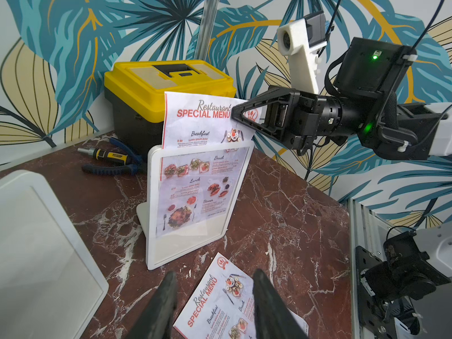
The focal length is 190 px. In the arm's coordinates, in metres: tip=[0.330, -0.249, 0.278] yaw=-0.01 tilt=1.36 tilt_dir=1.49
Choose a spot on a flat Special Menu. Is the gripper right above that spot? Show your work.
Flat Special Menu: pixel (225, 311)
Spot straight below the gripper: below the picture
Gap right in the picture: about 0.104 m
Gap up in the picture: about 0.061 m
Picture right, in the arm's axes = (cos(yaw), sin(yaw)) = (cos(-0.01), sin(-0.01)) = (1.000, -0.010)
Picture up, in the arm's axes = (-sin(yaw), cos(yaw)) = (0.010, 1.000)
Move = gap right * picture right + gap up * picture up = 0.104 * (1.000, -0.010) + 0.061 * (0.010, 1.000) = (0.105, 0.060) m
New position = tip + move = (0.330, -0.249) + (0.105, 0.060) = (0.435, -0.189) m
Length of the move = sqrt(0.105^2 + 0.060^2) = 0.121 m
Lined up (within 0.02 m)? 0.121 >= 0.02, so no
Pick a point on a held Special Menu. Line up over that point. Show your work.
Held Special Menu: pixel (201, 123)
Spot straight below the gripper: below the picture
Gap right in the picture: about -0.011 m
Gap up in the picture: about 0.172 m
Picture right, in the arm's axes = (cos(yaw), sin(yaw)) = (cos(-0.01), sin(-0.01)) = (1.000, -0.010)
Picture up, in the arm's axes = (-sin(yaw), cos(yaw)) = (0.010, 1.000)
Move = gap right * picture right + gap up * picture up = -0.011 * (1.000, -0.010) + 0.172 * (0.010, 1.000) = (-0.009, 0.172) m
New position = tip + move = (0.330, -0.249) + (-0.009, 0.172) = (0.321, -0.077) m
Length of the move = sqrt((-0.009)^2 + 0.172^2) = 0.172 m
Lined up before the move (within 0.02 m)? 0.172 >= 0.02, so no
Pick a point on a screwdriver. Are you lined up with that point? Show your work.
Screwdriver: pixel (108, 155)
Spot straight below the gripper: below the picture
Gap right in the picture: about -0.186 m
Gap up in the picture: about 0.318 m
Picture right, in the arm's axes = (cos(yaw), sin(yaw)) = (cos(-0.01), sin(-0.01)) = (1.000, -0.010)
Picture up, in the arm's axes = (-sin(yaw), cos(yaw)) = (0.010, 1.000)
Move = gap right * picture right + gap up * picture up = -0.186 * (1.000, -0.010) + 0.318 * (0.010, 1.000) = (-0.183, 0.320) m
New position = tip + move = (0.330, -0.249) + (-0.183, 0.320) = (0.147, 0.071) m
Length of the move = sqrt((-0.183)^2 + 0.320^2) = 0.369 m
Lined up (within 0.02 m)? 0.369 >= 0.02, so no
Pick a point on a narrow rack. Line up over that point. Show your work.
Narrow rack: pixel (187, 249)
Spot straight below the gripper: below the picture
Gap right in the picture: about 0.026 m
Gap up in the picture: about 0.145 m
Picture right, in the arm's axes = (cos(yaw), sin(yaw)) = (cos(-0.01), sin(-0.01)) = (1.000, -0.010)
Picture up, in the arm's axes = (-sin(yaw), cos(yaw)) = (0.010, 1.000)
Move = gap right * picture right + gap up * picture up = 0.026 * (1.000, -0.010) + 0.145 * (0.010, 1.000) = (0.027, 0.145) m
New position = tip + move = (0.330, -0.249) + (0.027, 0.145) = (0.357, -0.104) m
Length of the move = sqrt(0.027^2 + 0.145^2) = 0.147 m
Lined up before the move (within 0.02 m)? 0.147 >= 0.02, so no
